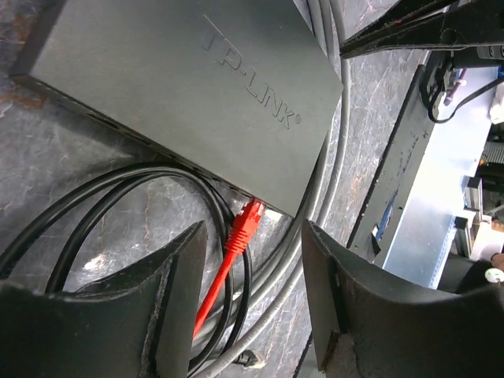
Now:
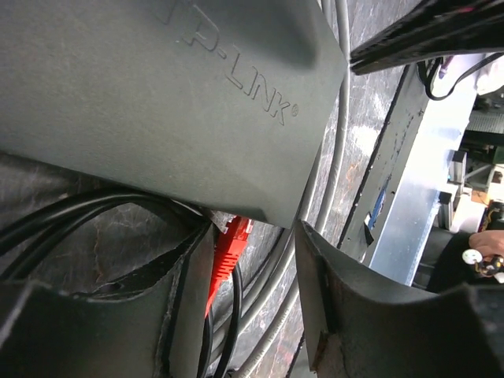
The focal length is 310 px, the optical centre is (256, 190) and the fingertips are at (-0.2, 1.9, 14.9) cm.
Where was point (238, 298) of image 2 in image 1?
[248, 280]
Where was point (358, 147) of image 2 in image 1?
[363, 161]
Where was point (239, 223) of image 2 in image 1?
[253, 207]
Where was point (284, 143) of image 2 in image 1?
[289, 144]
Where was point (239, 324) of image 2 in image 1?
[248, 303]
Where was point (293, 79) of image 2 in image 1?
[297, 94]
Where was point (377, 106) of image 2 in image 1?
[380, 126]
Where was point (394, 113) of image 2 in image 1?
[398, 134]
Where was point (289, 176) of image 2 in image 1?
[293, 170]
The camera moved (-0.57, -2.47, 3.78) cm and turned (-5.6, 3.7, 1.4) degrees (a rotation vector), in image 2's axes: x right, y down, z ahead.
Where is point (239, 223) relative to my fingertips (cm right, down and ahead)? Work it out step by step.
In image 1: (253, 207)
Lens distortion: small
With the camera's turn undone = (253, 207) rotated by (5.6, -3.7, -1.4) degrees = (233, 177)
Shift in y = 177 - 223 = -46 px
Pixels from centre = 177 - 190 = -13 px
Depth = (focal length * move down - pixels from centre * move ahead) / shift = (310 * (-2.47) - (-13) * 3.78) / (-46) = (-765.7 - (-49.14)) / (-46) = -716.56 / (-46) = 15.6 cm
Right of the camera = (x - centre x) * depth / focal length = (239 - 256) * 15.6 / 310 = -0.9 cm
Down from the camera = (y - centre y) * depth / focal length = (223 - 190) * 15.6 / 310 = 1.7 cm
Offset = (right, down, depth) - fingertips = (-0.9, 1.7, 15.6) - (-0.2, 1.9, 14.9) = (-0.7, -0.2, 0.7) cm
Would closing now pinch that exact spot? maybe
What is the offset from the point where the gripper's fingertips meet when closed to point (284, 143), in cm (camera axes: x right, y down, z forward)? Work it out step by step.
In image 1: (289, 144)
Lens distortion: small
With the camera's turn undone = (289, 144) rotated by (5.6, -3.7, -1.4) degrees = (268, 112)
Shift in y = 112 - 143 = -31 px
Pixels from centre = 112 - 190 = -78 px
Depth = (focal length * move down - pixels from centre * move ahead) / shift = (310 * (-2.47) - (-78) * 3.78) / (-31) = (-765.7 - (-294.84)) / (-31) = -470.86 / (-31) = 15.2 cm
Right of the camera = (x - centre x) * depth / focal length = (284 - 256) * 15.2 / 310 = 1.4 cm
Down from the camera = (y - centre y) * depth / focal length = (143 - 190) * 15.2 / 310 = -2.3 cm
Offset = (right, down, depth) - fingertips = (1.4, -2.3, 15.2) - (-0.2, 1.9, 14.9) = (1.6, -4.2, 0.3) cm
Would closing now pinch that exact spot? no
